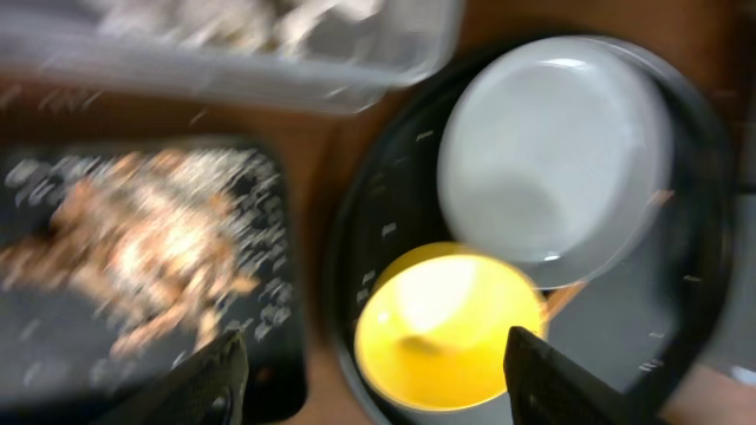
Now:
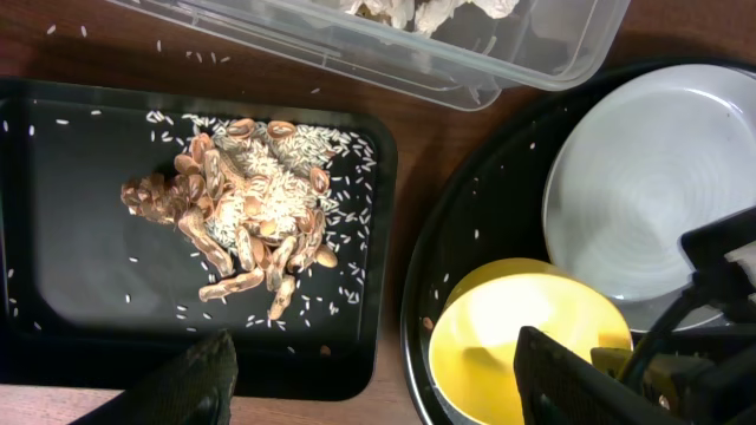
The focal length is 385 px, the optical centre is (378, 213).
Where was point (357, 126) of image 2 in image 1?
[249, 145]
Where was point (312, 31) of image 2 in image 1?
[176, 59]
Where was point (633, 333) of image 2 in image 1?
[546, 289]
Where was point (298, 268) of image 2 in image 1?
[215, 300]
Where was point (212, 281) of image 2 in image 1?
[122, 335]
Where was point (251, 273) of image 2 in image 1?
[165, 315]
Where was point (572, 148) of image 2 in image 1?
[457, 132]
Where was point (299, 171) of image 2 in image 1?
[198, 199]
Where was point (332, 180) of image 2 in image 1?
[235, 201]
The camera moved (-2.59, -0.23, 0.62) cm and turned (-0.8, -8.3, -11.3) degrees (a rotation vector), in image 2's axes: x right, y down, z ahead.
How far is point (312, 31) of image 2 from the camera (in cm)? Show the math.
In image 1: (176, 59)
Lens distortion: small
Corrected for the turn = (176, 59) rotated by (0.8, 8.3, 11.3) degrees = (273, 32)
Shift in x = 273 - 312 = -39 px
Pixels from centre = 273 - 378 = -105 px
Depth = (focal length * move right - pixels from centre * move ahead) / shift = (385 * (-2.59) - (-105) * 0.62) / (-39) = (-997.15 - (-65.1)) / (-39) = -932.05 / (-39) = 23.9 cm
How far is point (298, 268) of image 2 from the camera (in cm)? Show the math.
In image 1: (215, 300)
Lens distortion: small
Corrected for the turn = (215, 300) rotated by (0.8, 8.3, 11.3) degrees = (265, 264)
Shift in x = 265 - 298 = -33 px
Pixels from centre = 265 - 378 = -113 px
Depth = (focal length * move right - pixels from centre * move ahead) / shift = (385 * (-2.59) - (-113) * 0.62) / (-33) = (-997.15 - (-70.06)) / (-33) = -927.09 / (-33) = 28.1 cm
